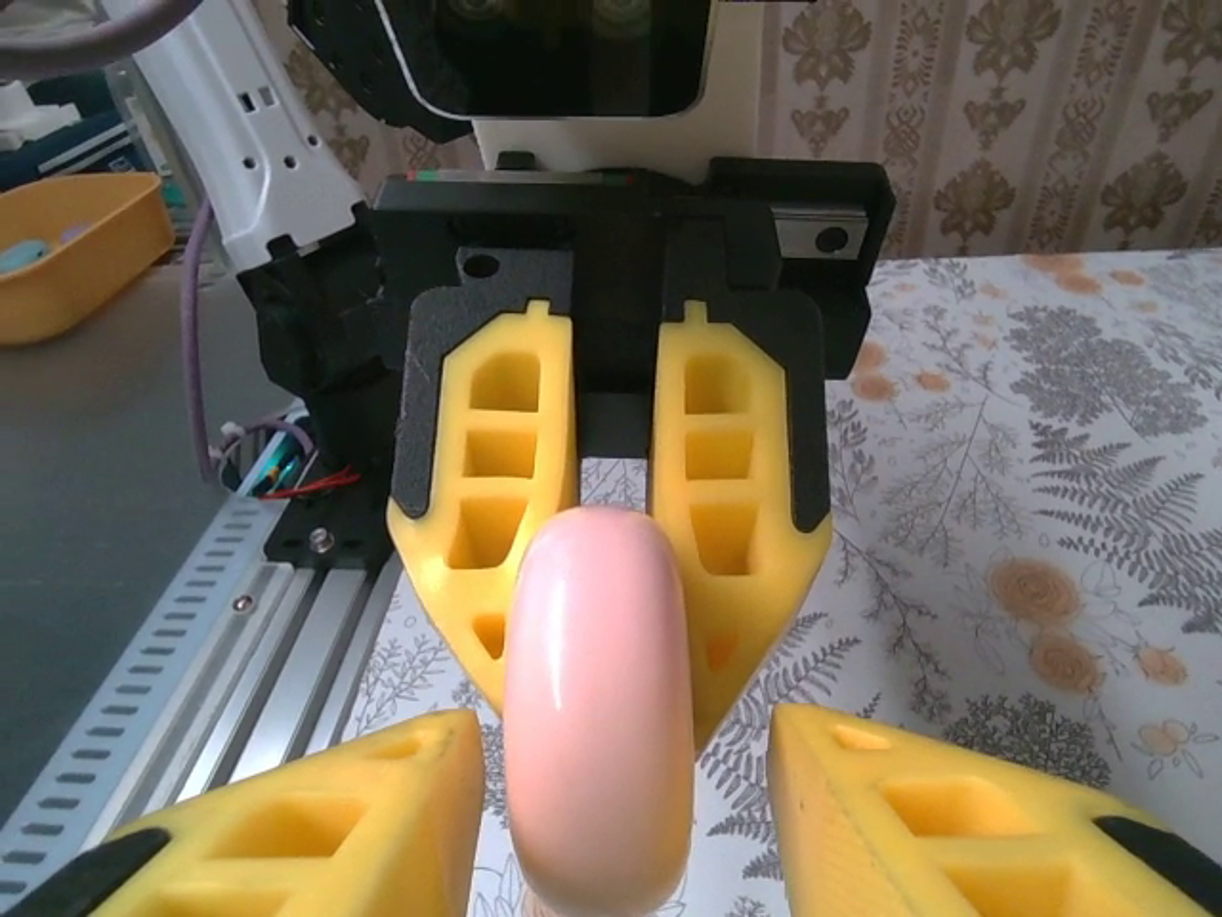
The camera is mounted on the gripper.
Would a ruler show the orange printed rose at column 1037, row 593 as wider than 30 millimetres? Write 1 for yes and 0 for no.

1

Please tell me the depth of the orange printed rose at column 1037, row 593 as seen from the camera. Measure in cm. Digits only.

35.6

